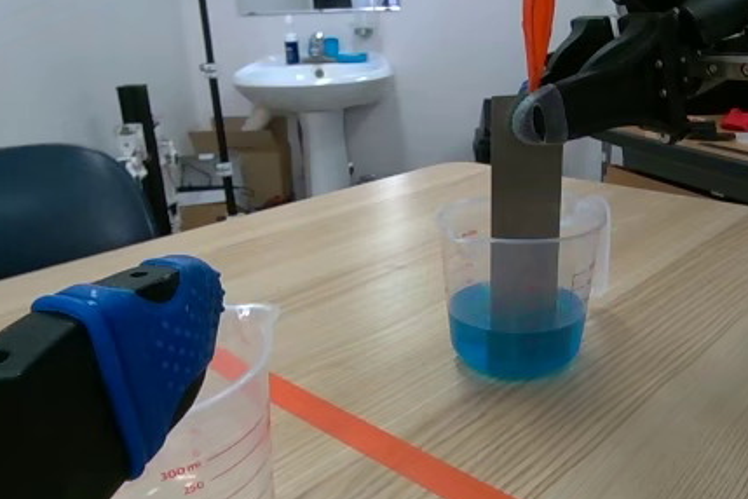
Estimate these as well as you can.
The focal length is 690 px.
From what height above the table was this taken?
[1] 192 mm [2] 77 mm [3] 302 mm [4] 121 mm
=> 1
